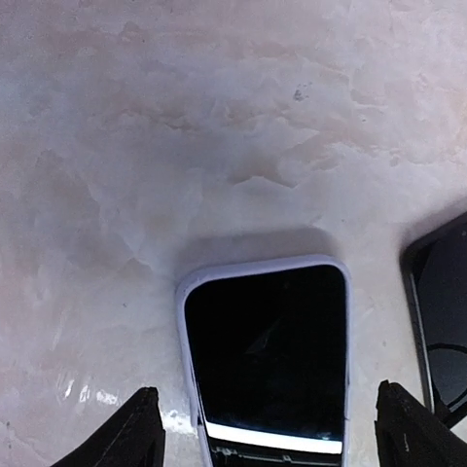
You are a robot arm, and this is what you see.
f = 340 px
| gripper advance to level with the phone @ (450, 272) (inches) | 3.1 |
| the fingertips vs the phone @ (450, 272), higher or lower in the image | lower |
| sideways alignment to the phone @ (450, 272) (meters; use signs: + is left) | -0.100 |
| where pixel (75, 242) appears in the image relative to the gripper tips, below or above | above |
